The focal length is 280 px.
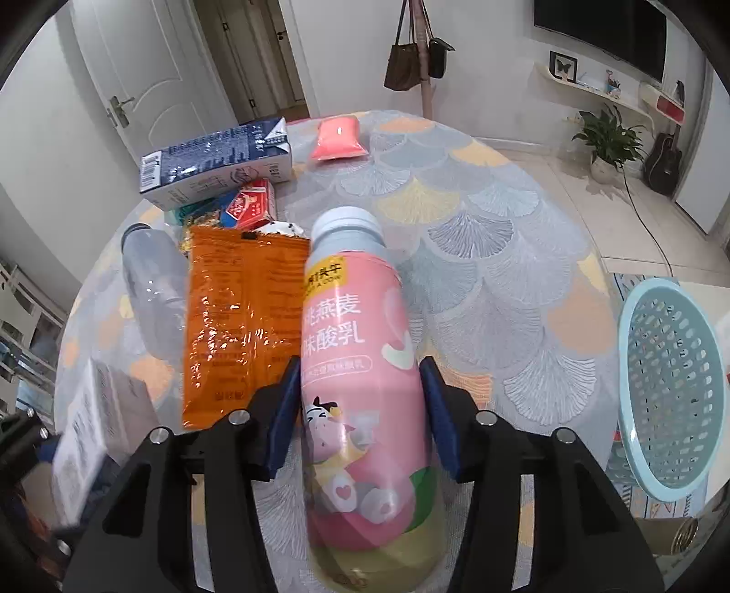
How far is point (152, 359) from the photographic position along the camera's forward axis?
16.0cm

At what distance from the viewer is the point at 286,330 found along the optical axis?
0.132m

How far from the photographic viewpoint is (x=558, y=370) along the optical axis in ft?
0.383

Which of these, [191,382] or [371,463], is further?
[191,382]

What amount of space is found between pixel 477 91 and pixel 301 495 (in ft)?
5.945

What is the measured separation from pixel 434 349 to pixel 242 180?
0.194 meters

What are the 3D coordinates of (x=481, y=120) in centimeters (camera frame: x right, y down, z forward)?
(70.5, -107.2, 135.7)

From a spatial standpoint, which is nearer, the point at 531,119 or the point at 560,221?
the point at 560,221

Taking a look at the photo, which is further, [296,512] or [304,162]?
[304,162]

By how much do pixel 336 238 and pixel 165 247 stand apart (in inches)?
4.89

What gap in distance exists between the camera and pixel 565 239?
153 mm

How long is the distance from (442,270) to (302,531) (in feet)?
0.525

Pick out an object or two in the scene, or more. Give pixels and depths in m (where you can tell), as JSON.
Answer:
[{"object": "small red box", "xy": [251, 205], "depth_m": 0.194}, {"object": "blue-and-white carton", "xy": [219, 160], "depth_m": 0.174}, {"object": "pink yogurt bottle", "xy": [361, 388], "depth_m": 0.085}, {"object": "pink pouch", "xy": [338, 139], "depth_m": 0.224}, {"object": "clear plastic bottle", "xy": [151, 283]}, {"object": "orange foil packet", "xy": [237, 319], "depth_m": 0.125}]

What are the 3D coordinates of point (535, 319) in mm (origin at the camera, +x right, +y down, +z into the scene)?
(93, 13, 133)

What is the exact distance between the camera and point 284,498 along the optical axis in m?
0.105

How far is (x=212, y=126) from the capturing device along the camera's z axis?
1.563m

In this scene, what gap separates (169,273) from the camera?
127mm

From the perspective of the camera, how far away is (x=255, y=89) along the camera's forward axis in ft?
7.535
